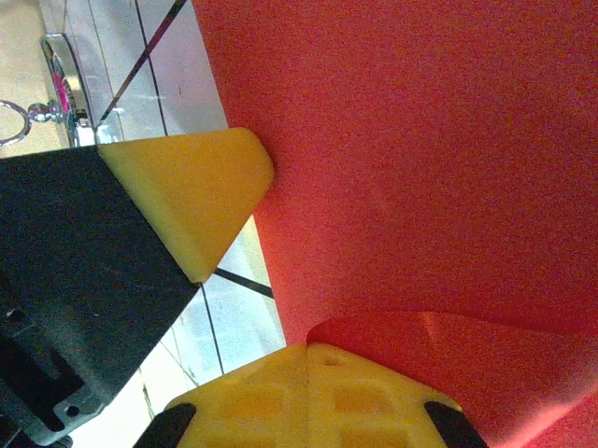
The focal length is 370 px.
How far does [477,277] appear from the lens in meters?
0.060

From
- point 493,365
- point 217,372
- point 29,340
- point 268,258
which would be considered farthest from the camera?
point 217,372

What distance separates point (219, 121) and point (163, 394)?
1.321 feet

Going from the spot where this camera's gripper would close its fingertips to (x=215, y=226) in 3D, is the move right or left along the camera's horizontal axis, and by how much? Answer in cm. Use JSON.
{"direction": "left", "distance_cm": 2.1}

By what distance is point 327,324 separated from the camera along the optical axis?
0.305ft

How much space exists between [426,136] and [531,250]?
0.077 feet

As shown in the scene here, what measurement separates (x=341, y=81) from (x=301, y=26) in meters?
0.017

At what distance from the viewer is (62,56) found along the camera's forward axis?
0.338m

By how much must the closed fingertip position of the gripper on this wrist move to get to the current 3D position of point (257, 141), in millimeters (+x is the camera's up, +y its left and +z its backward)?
(57, 13, -5)

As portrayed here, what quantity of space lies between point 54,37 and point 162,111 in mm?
280

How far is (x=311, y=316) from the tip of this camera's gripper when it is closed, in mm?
15

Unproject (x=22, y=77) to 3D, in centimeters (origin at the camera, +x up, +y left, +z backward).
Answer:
(21.3, 39.2, -51.9)

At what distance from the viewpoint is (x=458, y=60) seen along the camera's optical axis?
54 mm

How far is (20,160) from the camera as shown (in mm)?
68

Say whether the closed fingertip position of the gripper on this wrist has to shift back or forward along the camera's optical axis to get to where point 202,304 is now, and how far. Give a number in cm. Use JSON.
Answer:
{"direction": "forward", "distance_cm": 10.2}

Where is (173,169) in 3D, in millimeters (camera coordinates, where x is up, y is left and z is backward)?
(12, 27, -78)

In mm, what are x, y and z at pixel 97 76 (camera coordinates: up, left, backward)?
(114, 151, -274)

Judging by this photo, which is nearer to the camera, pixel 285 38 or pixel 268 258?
pixel 285 38

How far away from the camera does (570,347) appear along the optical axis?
0.052 meters

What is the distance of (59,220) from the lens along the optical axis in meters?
0.071

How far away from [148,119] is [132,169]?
13.5 centimetres

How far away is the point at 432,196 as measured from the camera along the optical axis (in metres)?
0.063

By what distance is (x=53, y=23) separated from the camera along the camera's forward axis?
0.403m

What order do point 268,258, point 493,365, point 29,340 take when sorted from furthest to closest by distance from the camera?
point 268,258 → point 29,340 → point 493,365

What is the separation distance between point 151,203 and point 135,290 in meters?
0.019

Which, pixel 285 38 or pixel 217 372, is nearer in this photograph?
pixel 285 38
